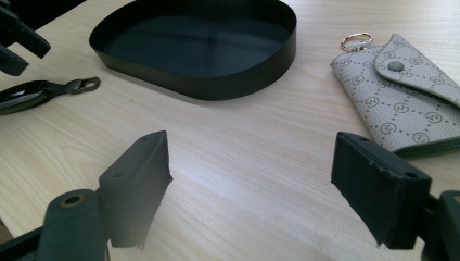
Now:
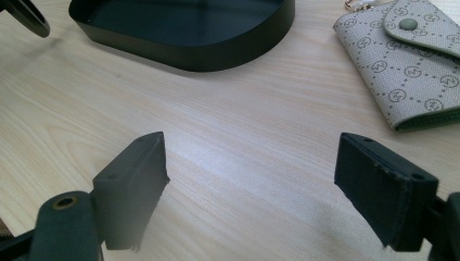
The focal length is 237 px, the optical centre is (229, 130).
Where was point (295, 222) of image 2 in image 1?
[297, 244]
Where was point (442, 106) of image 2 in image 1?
[428, 139]
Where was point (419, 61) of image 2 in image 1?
[406, 98]
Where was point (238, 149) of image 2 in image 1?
[243, 173]
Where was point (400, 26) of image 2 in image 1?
[389, 67]
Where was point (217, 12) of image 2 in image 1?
[225, 47]
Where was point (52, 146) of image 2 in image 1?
[66, 165]
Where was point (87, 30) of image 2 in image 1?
[103, 58]
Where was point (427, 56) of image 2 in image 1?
[414, 94]
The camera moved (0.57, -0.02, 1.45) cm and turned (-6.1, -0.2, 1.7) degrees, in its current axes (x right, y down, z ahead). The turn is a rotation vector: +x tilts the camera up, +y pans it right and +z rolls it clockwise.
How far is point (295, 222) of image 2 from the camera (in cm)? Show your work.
In image 1: (297, 244)
Lens distortion: small
Without the rotation = (297, 244) rotated by (6.1, 0.2, -1.7) degrees = (298, 212)
Disparity in y = 212 − 222 = -10 px
Pixels from centre = 212 − 130 = 82 px
Depth = (focal length × move down − pixels from centre × move ahead) / disparity = (237 × (-0.02) − 82 × 1.45) / (-10) = (-4.74 − 118.9) / (-10) = -123.64 / (-10) = 12.4 cm
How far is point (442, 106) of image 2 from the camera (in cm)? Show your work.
In image 1: (428, 139)
Lens distortion: small
Without the rotation = (428, 139) rotated by (6.1, 0.2, -1.7) degrees = (430, 108)
Disparity in x = 430 − 442 = -12 px
Pixels from centre = 430 − 229 = 201 px
Depth = (focal length × move right − pixels from centre × move ahead) / disparity = (237 × 0.57 − 201 × 1.45) / (-12) = (135.09 − 291.45) / (-12) = -156.36 / (-12) = 13.0 cm
